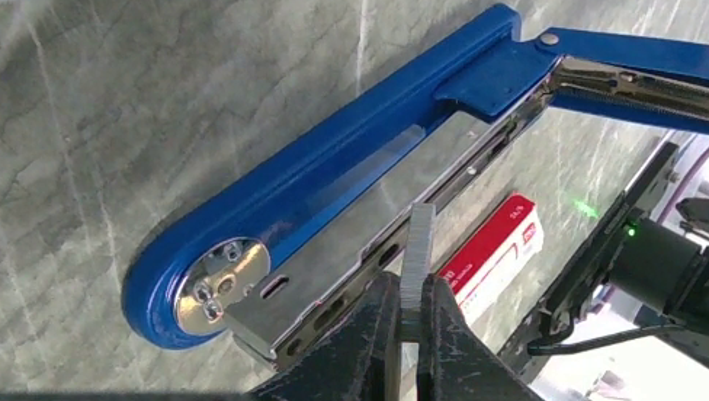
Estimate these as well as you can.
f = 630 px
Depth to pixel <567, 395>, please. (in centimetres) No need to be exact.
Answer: 73 cm.
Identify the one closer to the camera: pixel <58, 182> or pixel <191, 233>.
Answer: Pixel <58, 182>.
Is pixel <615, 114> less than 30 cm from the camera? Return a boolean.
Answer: True
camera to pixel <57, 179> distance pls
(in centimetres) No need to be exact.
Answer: 13 cm.
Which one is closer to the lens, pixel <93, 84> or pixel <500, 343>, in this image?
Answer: Pixel <93, 84>.
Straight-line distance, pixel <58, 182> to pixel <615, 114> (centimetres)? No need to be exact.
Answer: 17 cm.
